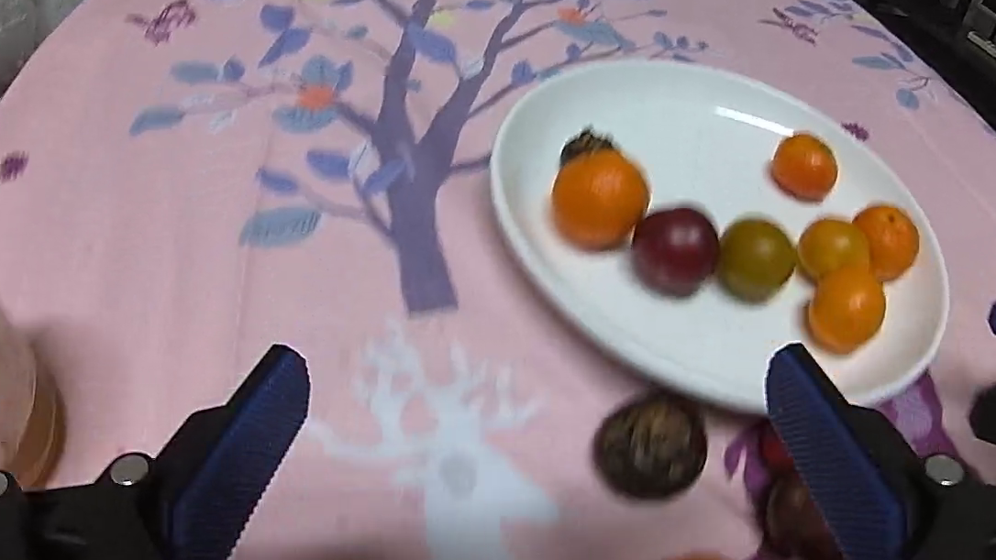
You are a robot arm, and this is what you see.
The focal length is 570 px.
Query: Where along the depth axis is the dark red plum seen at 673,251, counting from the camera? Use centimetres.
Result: 23.1
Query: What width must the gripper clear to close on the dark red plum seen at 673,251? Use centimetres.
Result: 3.8
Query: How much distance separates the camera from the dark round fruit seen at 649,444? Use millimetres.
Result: 185
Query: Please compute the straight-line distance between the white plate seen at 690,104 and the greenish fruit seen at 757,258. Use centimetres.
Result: 15.4
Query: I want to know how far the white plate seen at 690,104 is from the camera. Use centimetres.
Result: 36.4
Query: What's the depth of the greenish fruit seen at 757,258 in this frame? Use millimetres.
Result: 238
